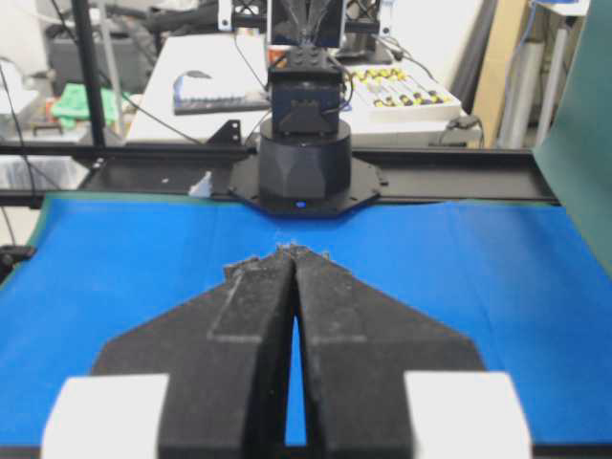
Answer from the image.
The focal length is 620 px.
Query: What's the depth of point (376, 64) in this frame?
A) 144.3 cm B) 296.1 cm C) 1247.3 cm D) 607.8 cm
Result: A
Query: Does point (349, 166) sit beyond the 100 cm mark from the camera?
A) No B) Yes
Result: A
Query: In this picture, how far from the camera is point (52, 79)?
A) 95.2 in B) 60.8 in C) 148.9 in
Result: C
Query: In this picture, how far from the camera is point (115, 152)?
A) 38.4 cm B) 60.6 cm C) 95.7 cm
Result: C
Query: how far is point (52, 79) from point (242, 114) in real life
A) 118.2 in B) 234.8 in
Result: A
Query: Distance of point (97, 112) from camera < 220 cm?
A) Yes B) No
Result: A
